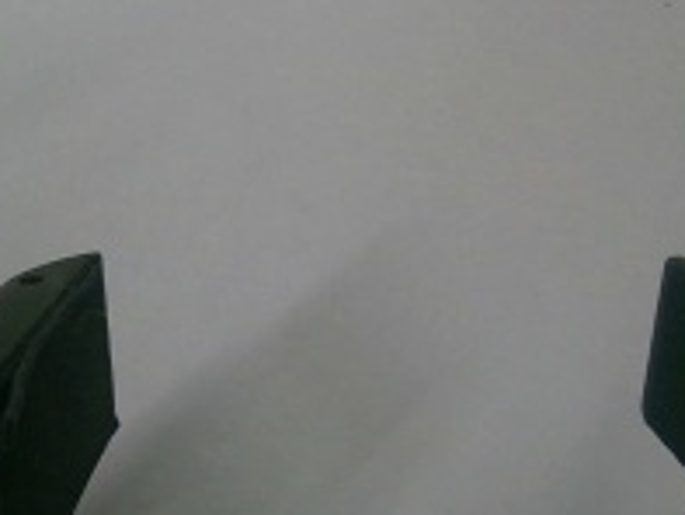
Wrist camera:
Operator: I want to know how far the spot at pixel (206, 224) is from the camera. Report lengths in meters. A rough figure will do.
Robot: Approximately 0.15m.
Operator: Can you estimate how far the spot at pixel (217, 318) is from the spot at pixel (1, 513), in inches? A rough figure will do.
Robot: Approximately 3in.
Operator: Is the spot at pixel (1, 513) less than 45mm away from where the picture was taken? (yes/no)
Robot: No.
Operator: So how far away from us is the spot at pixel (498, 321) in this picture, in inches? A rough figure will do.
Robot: Approximately 6in.
